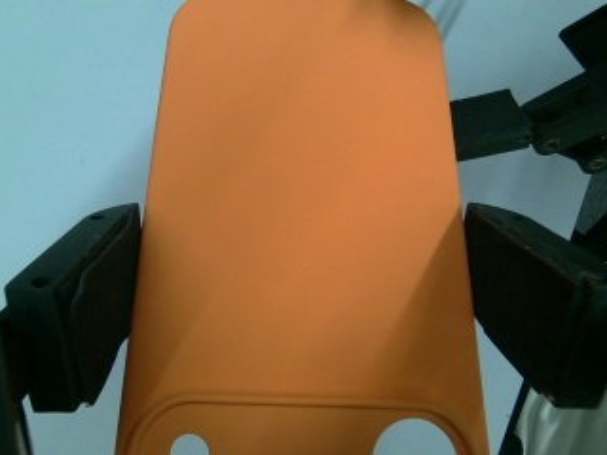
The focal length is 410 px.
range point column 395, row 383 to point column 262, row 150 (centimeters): 6
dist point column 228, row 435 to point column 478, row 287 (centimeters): 6
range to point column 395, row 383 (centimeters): 8
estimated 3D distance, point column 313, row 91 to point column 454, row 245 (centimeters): 5
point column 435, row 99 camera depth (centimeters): 10
